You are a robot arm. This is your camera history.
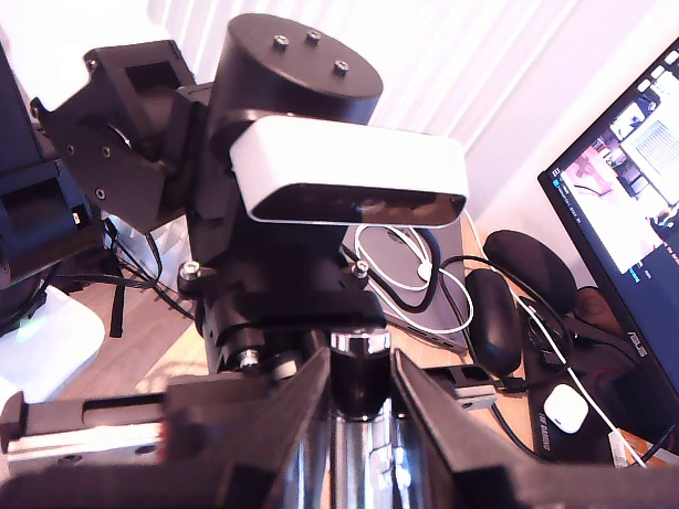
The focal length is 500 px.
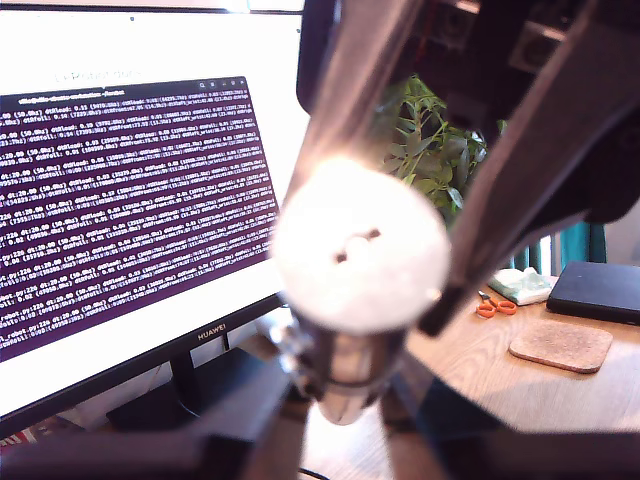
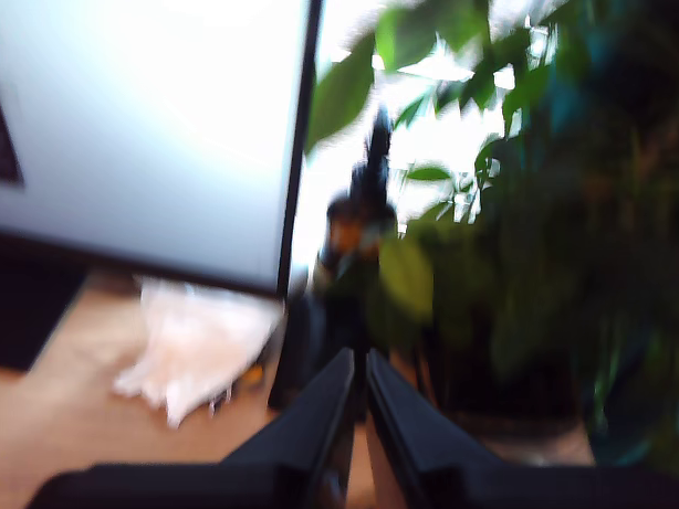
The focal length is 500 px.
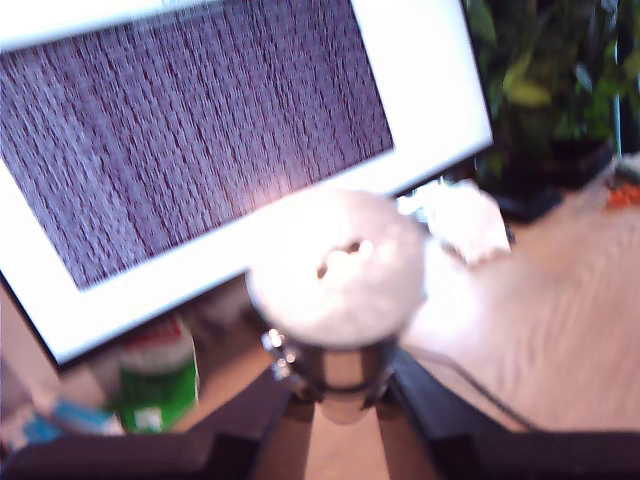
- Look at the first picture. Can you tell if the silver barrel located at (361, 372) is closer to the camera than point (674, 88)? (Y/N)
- Y
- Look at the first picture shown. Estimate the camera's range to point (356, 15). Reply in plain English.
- From the lens, point (356, 15) is about 835 mm away.
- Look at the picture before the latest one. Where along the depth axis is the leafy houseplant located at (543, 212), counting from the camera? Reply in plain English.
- The camera sees the leafy houseplant located at (543, 212) at a depth of 257 mm.
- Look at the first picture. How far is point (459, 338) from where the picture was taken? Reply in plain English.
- The camera sees point (459, 338) at a depth of 640 mm.
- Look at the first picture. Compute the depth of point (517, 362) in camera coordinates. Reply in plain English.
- Seen from the camera, point (517, 362) lies at a depth of 631 mm.
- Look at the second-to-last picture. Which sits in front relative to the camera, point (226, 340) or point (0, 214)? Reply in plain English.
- Weighing point (226, 340) against point (0, 214) for camera distance, the nearer is point (0, 214).
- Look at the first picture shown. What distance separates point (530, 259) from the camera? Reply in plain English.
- Measured from the camera, point (530, 259) is 798 mm away.
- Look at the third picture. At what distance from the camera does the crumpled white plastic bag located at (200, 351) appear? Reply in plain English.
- Relative to the camera, the crumpled white plastic bag located at (200, 351) sits at a depth of 395 mm.
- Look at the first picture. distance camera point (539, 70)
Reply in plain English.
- Measured from the camera, point (539, 70) is 784 mm away.
